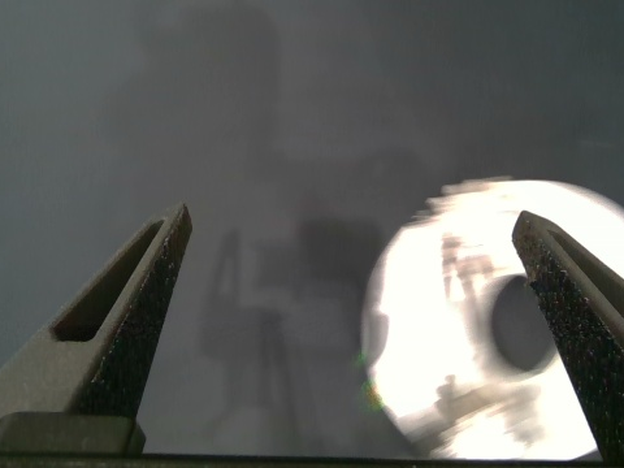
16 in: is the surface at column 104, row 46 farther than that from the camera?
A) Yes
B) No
B)
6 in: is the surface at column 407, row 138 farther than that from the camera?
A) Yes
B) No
A)
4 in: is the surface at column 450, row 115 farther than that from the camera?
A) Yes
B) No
A)
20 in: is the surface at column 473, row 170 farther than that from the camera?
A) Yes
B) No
B)
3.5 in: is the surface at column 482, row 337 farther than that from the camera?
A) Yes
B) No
A)
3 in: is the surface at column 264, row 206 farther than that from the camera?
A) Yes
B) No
A)
